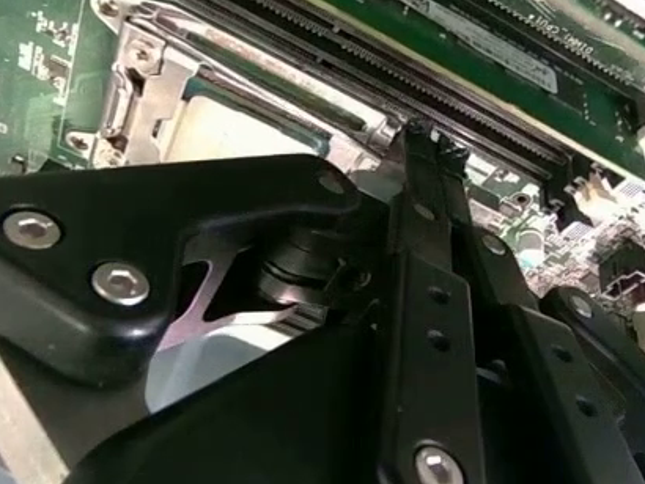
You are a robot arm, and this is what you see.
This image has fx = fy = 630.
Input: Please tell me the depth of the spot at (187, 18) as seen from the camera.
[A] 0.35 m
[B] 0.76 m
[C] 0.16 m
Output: C
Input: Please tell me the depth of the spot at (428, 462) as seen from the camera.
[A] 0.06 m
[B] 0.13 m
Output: A
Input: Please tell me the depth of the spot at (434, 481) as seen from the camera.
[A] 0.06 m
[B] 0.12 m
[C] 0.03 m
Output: A
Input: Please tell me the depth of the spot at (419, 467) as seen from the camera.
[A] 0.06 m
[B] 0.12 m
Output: A
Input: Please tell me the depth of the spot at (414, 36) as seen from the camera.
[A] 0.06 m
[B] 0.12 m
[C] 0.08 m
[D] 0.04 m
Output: B
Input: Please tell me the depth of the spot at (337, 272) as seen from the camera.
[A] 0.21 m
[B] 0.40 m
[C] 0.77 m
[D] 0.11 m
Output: D
